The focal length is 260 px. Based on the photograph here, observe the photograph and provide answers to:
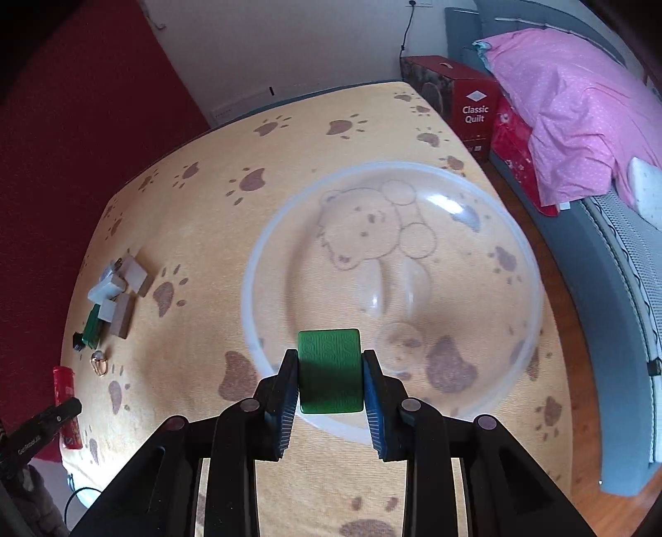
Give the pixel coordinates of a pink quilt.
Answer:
(566, 103)

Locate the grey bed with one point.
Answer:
(620,330)

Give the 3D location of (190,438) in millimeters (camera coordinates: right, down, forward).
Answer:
(-45, 47, 62)

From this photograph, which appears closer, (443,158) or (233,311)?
(233,311)

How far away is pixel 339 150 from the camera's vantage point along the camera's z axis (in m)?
0.282

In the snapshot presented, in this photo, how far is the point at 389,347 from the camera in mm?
182

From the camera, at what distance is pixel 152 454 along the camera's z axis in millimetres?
48

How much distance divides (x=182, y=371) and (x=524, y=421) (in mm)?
303

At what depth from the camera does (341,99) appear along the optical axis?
1.136 feet

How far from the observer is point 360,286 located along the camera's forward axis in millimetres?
205

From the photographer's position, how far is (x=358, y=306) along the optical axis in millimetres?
199

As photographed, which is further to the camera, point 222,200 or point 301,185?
point 222,200

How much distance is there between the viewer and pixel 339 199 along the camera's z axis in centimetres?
24.7

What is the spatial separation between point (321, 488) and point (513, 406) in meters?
0.156

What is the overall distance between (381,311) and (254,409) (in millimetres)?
138

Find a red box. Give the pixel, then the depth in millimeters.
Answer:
(468, 111), 826 millimeters

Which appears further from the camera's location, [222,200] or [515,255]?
[222,200]

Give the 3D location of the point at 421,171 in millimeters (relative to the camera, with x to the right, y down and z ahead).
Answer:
(80, -108, 202)

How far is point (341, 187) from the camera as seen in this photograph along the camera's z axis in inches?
9.59

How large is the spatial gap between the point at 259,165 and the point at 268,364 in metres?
0.267

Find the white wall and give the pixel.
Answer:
[289, 46]
